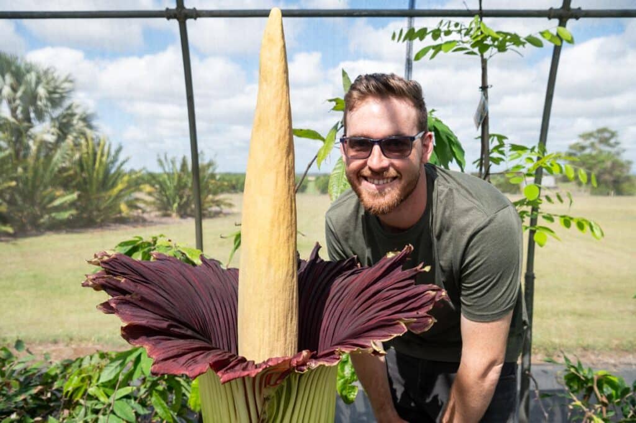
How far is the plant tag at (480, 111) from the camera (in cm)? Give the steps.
Edges: (486, 97), (476, 128)
Real size ~ 11.3 cm
Apparent size = sqrt((486 - 476)**2 + (128 - 97)**2) = 33 px
Focal length ~ 510 px
Depth = focal length * real size / apparent size = 510 * 11.3 / 33 = 174.6 cm
